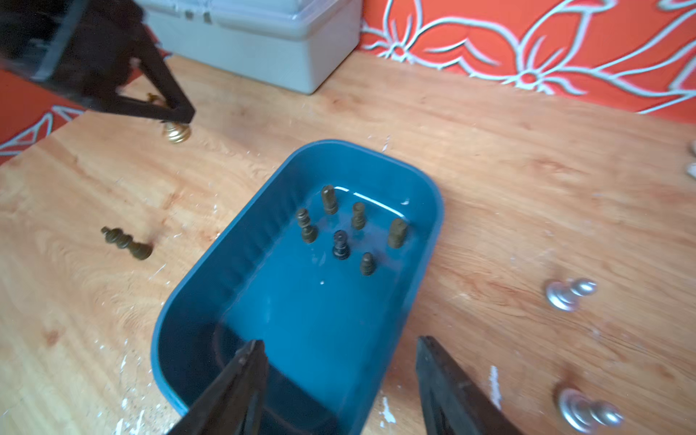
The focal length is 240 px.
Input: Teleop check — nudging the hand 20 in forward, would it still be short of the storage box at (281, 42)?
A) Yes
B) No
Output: B)
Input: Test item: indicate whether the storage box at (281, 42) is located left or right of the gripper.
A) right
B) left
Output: B)
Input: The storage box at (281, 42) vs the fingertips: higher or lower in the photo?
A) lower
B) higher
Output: B)
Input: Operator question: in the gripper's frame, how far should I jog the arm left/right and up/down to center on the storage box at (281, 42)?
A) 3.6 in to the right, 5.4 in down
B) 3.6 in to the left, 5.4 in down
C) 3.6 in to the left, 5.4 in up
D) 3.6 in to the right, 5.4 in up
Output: C)
